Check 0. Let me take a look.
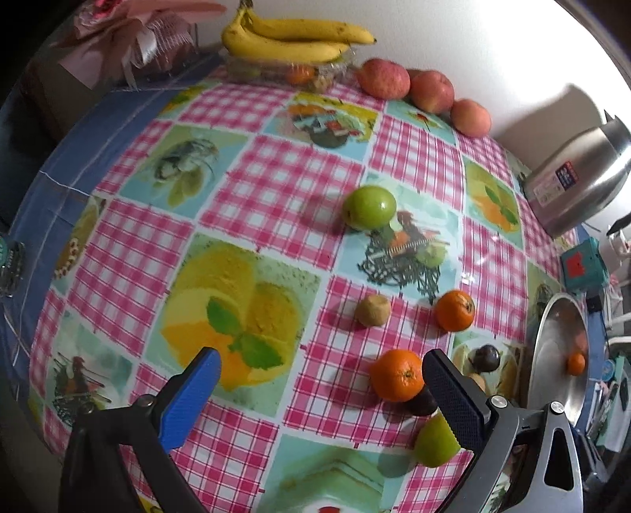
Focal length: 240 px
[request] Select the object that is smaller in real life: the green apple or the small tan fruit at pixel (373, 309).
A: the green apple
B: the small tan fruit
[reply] B
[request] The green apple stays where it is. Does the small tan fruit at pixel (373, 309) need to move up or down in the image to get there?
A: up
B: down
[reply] A
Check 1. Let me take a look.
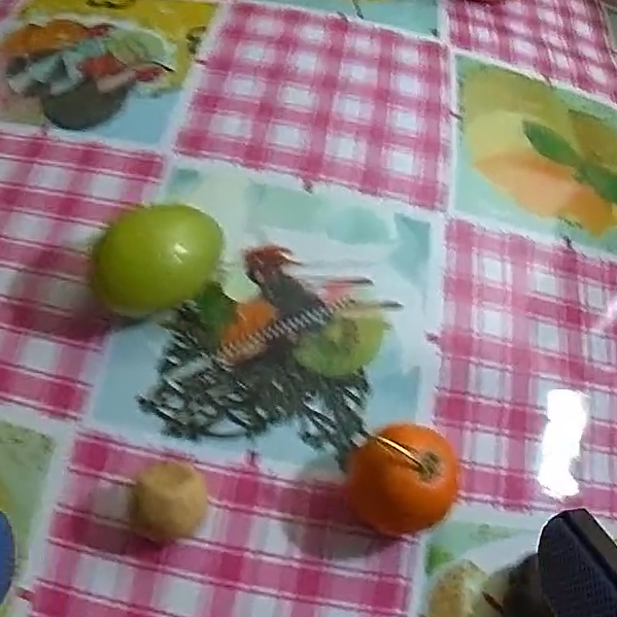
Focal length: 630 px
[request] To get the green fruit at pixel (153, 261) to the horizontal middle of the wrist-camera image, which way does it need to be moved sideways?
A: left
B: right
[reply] B
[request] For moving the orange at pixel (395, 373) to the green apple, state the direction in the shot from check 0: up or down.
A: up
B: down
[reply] A
